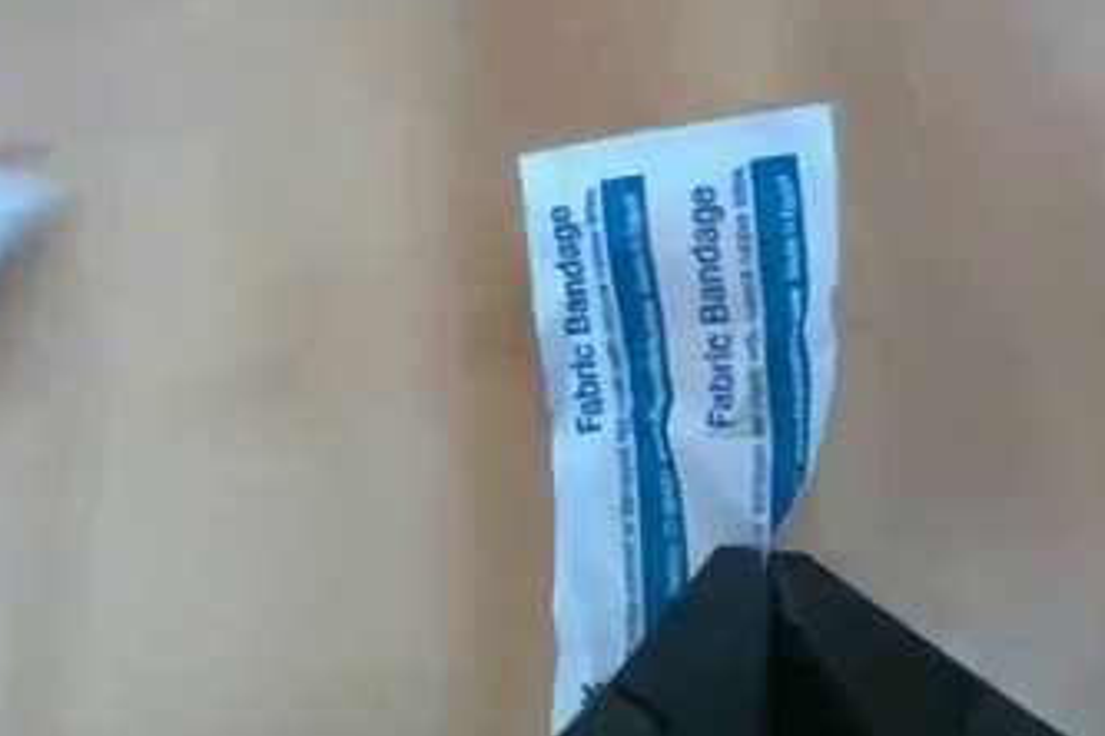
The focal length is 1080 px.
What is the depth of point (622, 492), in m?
0.110
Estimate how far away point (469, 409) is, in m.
0.120
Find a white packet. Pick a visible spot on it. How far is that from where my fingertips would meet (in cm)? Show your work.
Where the fingertips would meet: at (769, 595), depth ≈ 10.9 cm
White packet: at (678, 217), depth ≈ 11.4 cm
Forward = object depth − fingertip depth = 11.4 − 10.9 = 0.5 cm
Right of the fingertips ≈ -0.9 cm
Down from the fingertips ≈ -3.9 cm
Distance = √(forward² + right² + down²) = √(0.5² + (-0.9)² + (-3.9)²) = 4.0 cm
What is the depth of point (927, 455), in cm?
11.4
